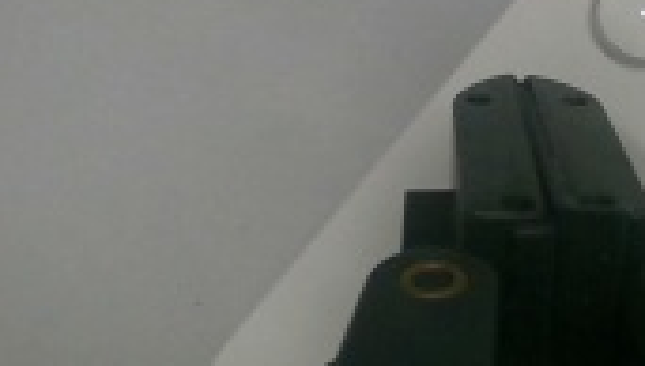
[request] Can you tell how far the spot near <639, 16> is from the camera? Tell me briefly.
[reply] 11.9 cm, roughly.
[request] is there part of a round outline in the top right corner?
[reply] Yes, a curved grey edge is partly visible in the top right corner.
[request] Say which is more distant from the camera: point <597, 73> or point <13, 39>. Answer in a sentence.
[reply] Point <13, 39> is the farther one.
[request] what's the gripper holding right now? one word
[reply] Nothing
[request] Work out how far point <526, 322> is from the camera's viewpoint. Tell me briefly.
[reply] Around 7.5 cm.
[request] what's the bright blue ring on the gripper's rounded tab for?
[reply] The ring on that tab is brass-coloured, not bright blue, and the photo doesn't show what it's for.
